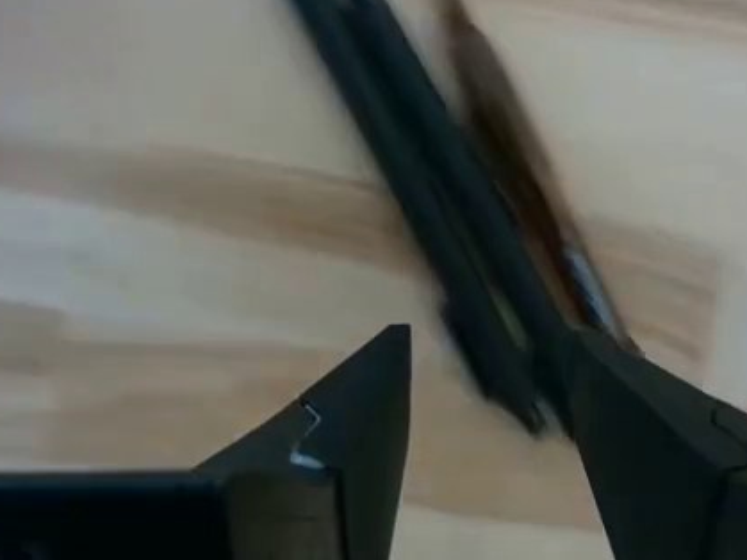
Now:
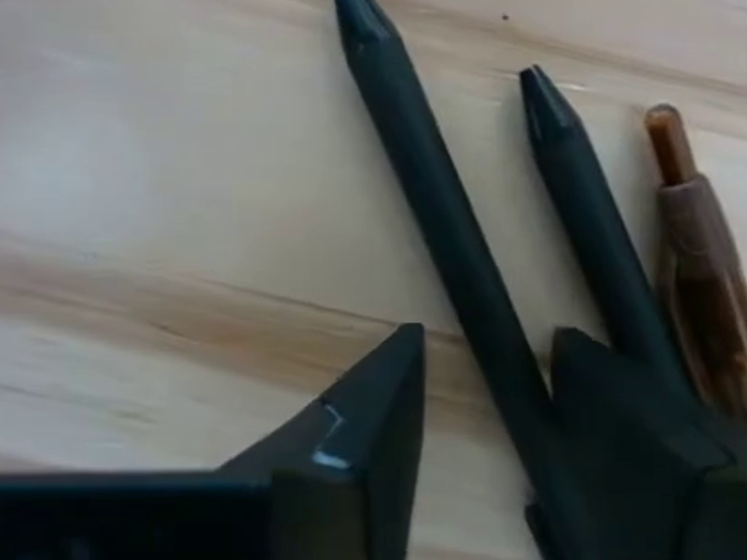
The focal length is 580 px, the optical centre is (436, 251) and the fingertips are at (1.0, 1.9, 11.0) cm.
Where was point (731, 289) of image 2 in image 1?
[514, 119]
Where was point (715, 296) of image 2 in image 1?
[503, 124]
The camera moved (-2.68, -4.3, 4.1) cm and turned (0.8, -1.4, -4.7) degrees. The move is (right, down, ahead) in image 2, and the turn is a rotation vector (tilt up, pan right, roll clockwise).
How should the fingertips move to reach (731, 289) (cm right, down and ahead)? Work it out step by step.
Same point in image 1: (514, 119)
Lens distortion: small
Without the rotation = (514, 119) rotated by (-0.8, 1.4, 4.7) degrees = (538, 134)
Disparity in x = 538 - 731 = -193 px
Pixels from centre = 538 - 436 = 102 px
Depth = (focal length * move right - pixels from centre * move ahead) / disparity = (580 * (-2.68) - 102 * 4.1) / (-193) = (-1554.4 - 418.2) / (-193) = -1972.6 / (-193) = 10.2 cm
Right of the camera = (x - centre x) * depth / focal length = (731 - 436) * 10.2 / 580 = 5.2 cm
Down from the camera = (y - centre y) * depth / focal length = (289 - 251) * 10.2 / 580 = 0.7 cm
Offset = (right, down, depth) - fingertips = (5.2, 0.7, 10.2) - (1.0, 1.9, 11.0) = (4.2, -1.2, -0.8) cm
Between the fingers? maybe
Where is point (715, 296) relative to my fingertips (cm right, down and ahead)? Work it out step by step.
Same point in image 1: (503, 124)
Lens distortion: small
Without the rotation = (503, 124) rotated by (-0.8, 1.4, 4.7) degrees = (527, 139)
Disparity in x = 527 - 715 = -188 px
Pixels from centre = 527 - 436 = 91 px
Depth = (focal length * move right - pixels from centre * move ahead) / disparity = (580 * (-2.68) - 91 * 4.1) / (-188) = (-1554.4 - 373.1) / (-188) = -1927.5 / (-188) = 10.3 cm
Right of the camera = (x - centre x) * depth / focal length = (715 - 436) * 10.3 / 580 = 5.0 cm
Down from the camera = (y - centre y) * depth / focal length = (296 - 251) * 10.3 / 580 = 0.8 cm
Offset = (right, down, depth) - fingertips = (5.0, 0.8, 10.3) - (1.0, 1.9, 11.0) = (4.0, -1.1, -0.7) cm
Between the fingers? maybe
